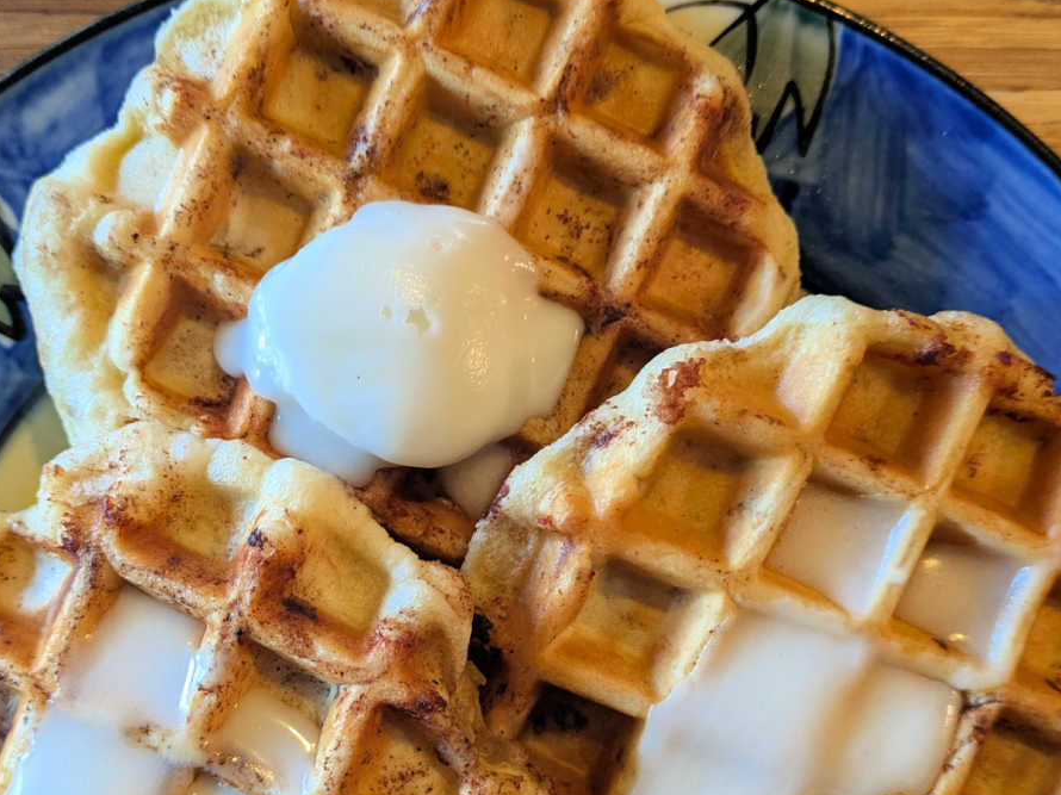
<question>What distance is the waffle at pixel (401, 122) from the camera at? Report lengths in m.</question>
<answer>About 0.194 m</answer>
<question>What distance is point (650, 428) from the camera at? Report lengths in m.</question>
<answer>About 0.177 m</answer>
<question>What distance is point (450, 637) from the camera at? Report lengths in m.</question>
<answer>About 0.175 m</answer>
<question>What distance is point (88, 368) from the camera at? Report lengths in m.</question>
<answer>About 0.201 m</answer>
